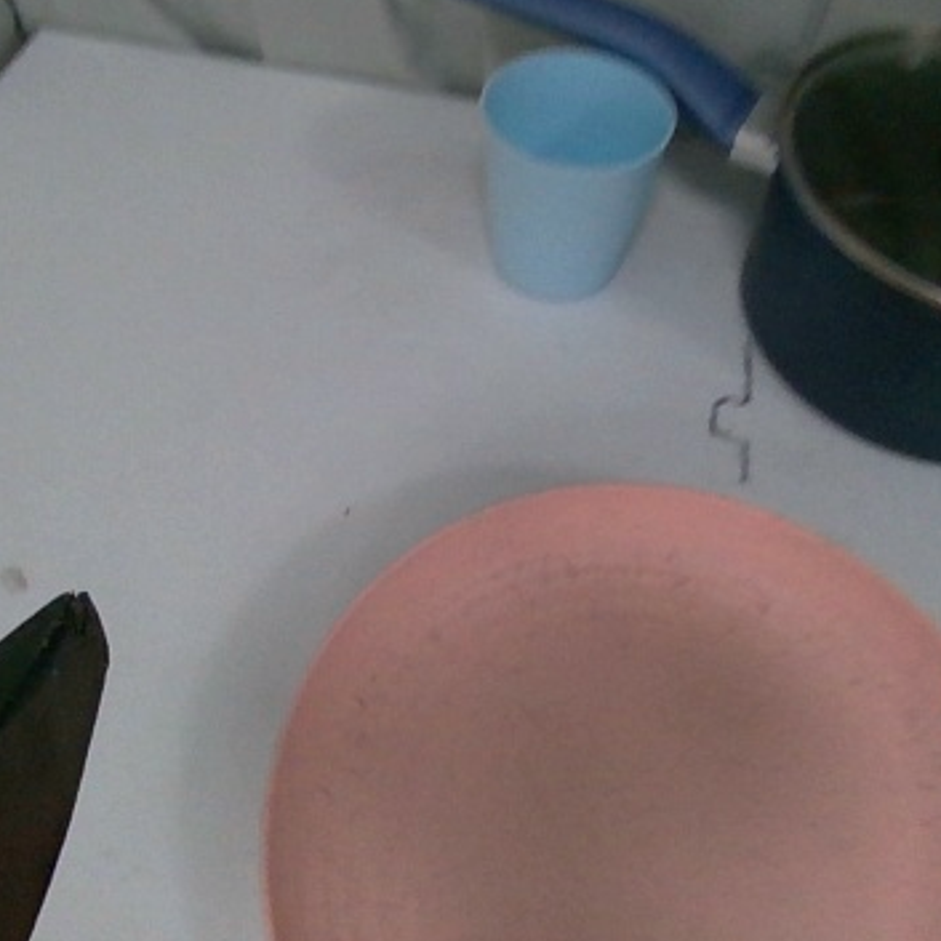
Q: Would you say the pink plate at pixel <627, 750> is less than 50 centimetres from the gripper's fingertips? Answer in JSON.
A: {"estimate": true}
